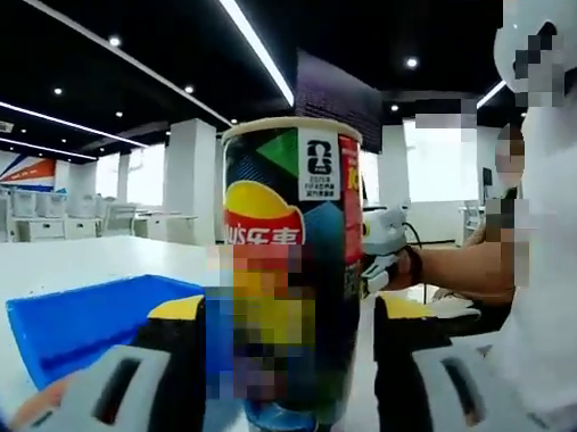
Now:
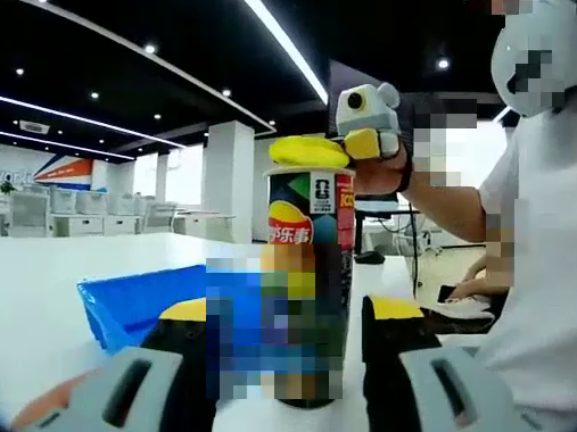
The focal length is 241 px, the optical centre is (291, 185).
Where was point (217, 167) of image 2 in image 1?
[179, 167]
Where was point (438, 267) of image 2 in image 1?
hidden
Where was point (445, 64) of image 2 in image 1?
[413, 63]
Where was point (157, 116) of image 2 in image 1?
[119, 114]
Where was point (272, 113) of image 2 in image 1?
[234, 110]
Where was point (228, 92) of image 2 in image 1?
[190, 89]
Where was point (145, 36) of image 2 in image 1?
[110, 29]
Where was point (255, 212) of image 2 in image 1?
[217, 211]
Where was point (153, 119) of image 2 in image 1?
[114, 117]
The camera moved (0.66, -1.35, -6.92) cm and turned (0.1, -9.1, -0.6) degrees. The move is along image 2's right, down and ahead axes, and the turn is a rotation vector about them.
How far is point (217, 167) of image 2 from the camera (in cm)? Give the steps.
Same point in image 1: (179, 167)
Lens distortion: too large to triangulate
Depth ~ 440.7 cm
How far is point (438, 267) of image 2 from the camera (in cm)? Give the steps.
Same point in image 1: hidden, so can't triangulate
Depth ~ 281.2 cm
